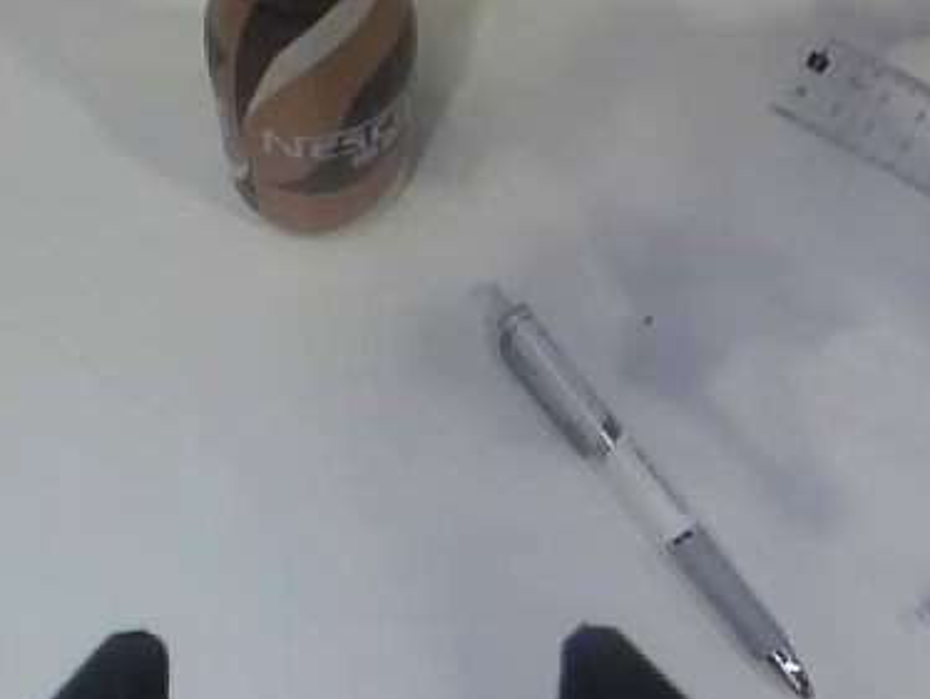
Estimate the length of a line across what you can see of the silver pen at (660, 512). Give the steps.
Physical size ≈ 15.0 cm
Edges: (483, 293), (810, 697)
Apparent size = √((810 - 483)² + (697 - 293)²) = 520 px
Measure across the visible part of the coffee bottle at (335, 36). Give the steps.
Physical size ≈ 5.4 cm
Edges: (205, 36), (416, 36)
Apparent size = 416 - 205 = 211 px
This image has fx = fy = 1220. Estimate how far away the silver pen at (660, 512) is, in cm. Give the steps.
Distance from the camera = focal length × physical size / apparent size = 1220 × 15.0 / 520 = 35.2 cm
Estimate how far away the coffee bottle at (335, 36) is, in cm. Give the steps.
Distance from the camera = focal length × physical size / apparent size = 1220 × 5.4 / 211 = 31.2 cm
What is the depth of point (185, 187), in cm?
39.4
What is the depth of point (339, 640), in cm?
35.1
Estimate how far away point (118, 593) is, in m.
0.356
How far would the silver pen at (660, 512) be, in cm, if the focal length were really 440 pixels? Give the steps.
Distance from the camera = focal length × physical size / apparent size = 440 × 15.0 / 520 = 12.7 cm
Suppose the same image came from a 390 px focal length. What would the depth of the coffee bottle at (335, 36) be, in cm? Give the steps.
Distance from the camera = focal length × physical size / apparent size = 390 × 5.4 / 211 = 10.0 cm
